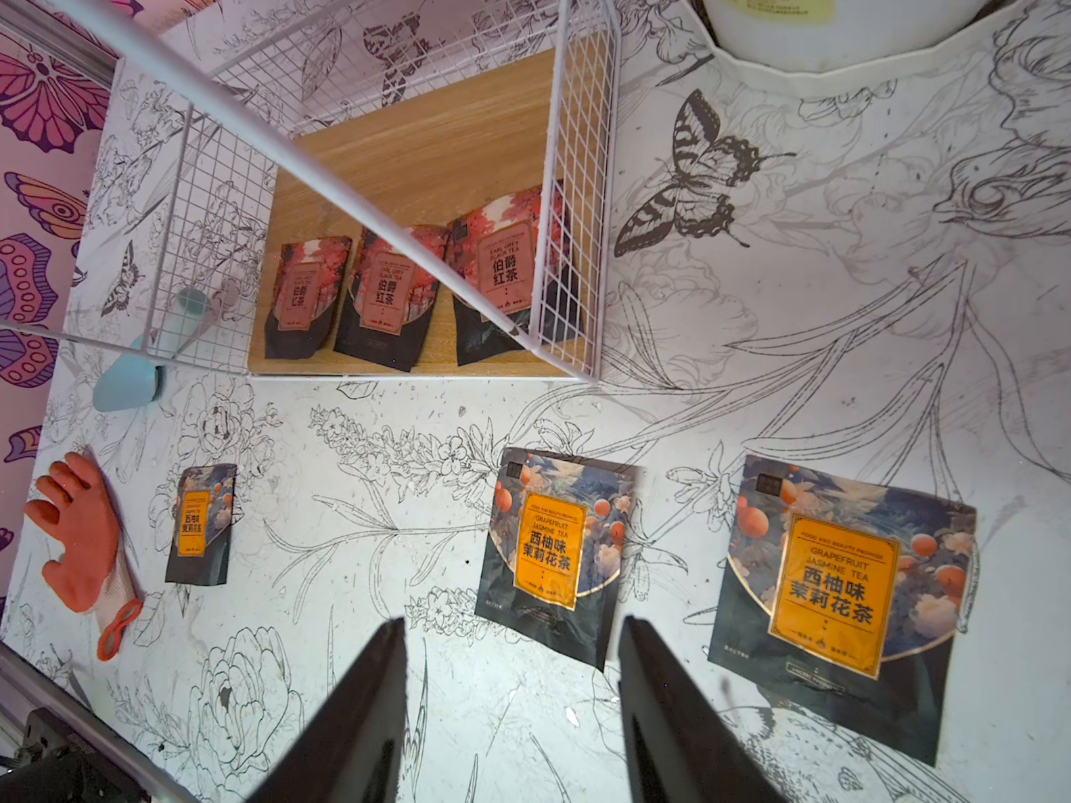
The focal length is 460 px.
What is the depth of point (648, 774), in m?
0.08
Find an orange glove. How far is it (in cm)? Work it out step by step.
Pixel: (87, 578)
Opposite edges: (56, 460), (111, 658)
Span in pixels = sqrt((111 - 56)^2 + (658 - 460)^2) = 205 px
Real span ≈ 21.6 cm
Distance = focal length * real span / span in pixels = 460 * 21.6 / 205 = 48.5 cm
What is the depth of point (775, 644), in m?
0.20
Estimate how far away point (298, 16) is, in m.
0.44
